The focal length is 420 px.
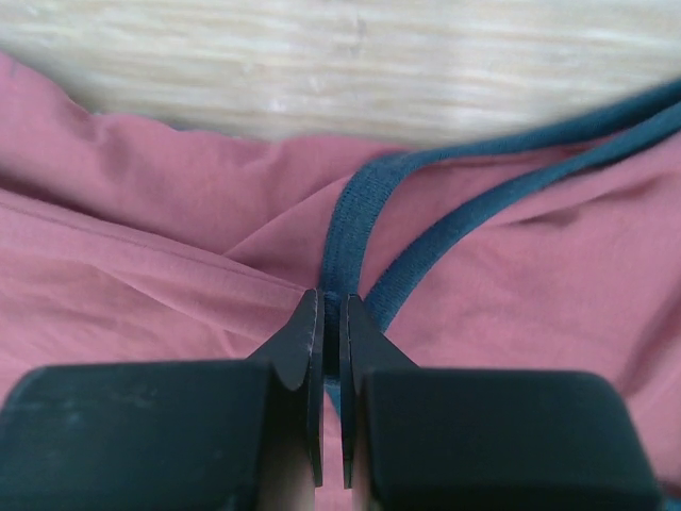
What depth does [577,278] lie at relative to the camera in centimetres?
20.5

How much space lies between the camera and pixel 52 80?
19.1 cm

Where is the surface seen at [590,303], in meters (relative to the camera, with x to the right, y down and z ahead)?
(0.125, 0.025, 0.208)

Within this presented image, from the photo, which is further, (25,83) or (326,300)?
(25,83)

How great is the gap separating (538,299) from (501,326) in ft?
0.074

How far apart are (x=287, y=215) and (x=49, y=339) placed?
0.135 m

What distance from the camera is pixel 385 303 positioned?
190mm

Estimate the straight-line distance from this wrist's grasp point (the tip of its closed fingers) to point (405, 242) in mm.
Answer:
63

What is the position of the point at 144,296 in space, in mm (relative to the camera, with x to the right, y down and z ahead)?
(-95, 20, 200)

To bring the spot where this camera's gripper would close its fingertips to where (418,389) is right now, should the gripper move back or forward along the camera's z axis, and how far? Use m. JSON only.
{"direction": "back", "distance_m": 0.114}

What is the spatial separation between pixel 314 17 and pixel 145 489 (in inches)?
7.91

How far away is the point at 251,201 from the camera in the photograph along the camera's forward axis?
0.637 feet

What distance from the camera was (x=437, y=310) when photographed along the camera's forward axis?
208 mm

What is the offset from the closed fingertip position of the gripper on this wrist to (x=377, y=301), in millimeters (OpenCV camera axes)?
(19, 3, 40)

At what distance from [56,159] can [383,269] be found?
0.156 m

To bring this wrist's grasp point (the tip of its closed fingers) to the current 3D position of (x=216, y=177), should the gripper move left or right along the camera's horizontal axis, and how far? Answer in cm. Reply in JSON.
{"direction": "left", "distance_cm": 5.5}

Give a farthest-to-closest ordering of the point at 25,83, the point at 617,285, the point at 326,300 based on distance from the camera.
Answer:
the point at 617,285 > the point at 25,83 > the point at 326,300

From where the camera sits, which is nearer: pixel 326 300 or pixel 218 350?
pixel 326 300

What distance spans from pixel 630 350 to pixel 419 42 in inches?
7.36

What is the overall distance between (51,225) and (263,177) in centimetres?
9.6

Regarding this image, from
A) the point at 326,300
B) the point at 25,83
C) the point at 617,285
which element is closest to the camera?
the point at 326,300

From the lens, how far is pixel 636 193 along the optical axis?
19.6 cm

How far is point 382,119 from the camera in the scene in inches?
7.51

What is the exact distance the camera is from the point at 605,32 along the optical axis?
18.6 cm

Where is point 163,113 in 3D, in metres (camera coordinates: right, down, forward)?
(-0.083, -0.066, 0.192)

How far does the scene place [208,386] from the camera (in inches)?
1.37
